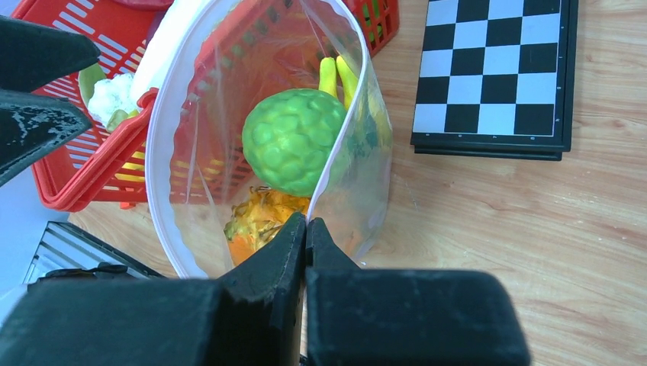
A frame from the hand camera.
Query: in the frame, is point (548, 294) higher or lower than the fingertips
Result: lower
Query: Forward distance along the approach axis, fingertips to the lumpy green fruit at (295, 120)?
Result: 6.9 cm
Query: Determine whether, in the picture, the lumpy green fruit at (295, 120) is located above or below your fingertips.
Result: above
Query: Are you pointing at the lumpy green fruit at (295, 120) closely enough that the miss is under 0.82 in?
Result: yes
